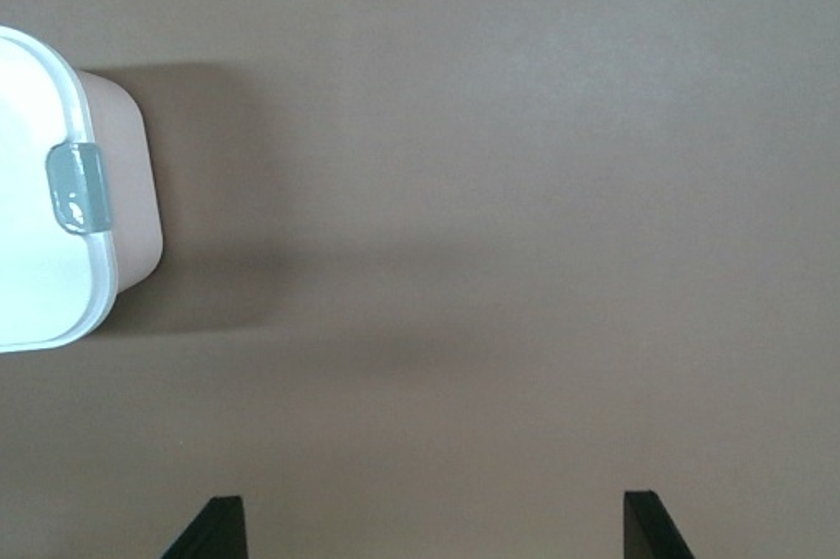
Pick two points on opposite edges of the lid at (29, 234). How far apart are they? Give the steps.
Physical size ≈ 23.2 cm
Endpoints: (29, 38), (29, 349)
Size in pixels = 349 - 38 = 311 px
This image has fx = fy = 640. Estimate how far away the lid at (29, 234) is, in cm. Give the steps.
Depth = focal length * physical size / size in pixels = 640 * 23.2 / 311 = 47.7 cm
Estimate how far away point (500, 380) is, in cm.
64.9
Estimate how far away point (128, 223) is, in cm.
54.2
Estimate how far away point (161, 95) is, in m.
0.60
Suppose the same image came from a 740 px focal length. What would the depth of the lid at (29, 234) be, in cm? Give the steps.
Depth = focal length * physical size / size in pixels = 740 * 23.2 / 311 = 55.2 cm
